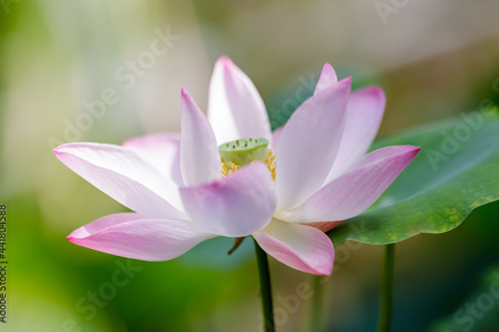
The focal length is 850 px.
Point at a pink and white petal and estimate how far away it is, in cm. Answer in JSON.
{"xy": [139, 237], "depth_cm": 46.0}
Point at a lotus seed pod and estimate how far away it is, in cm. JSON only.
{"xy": [244, 150], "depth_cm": 53.4}
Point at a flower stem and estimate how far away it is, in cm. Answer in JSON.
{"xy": [265, 289], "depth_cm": 48.1}
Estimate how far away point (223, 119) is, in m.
0.603
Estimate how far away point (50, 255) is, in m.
0.774
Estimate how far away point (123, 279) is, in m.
0.789
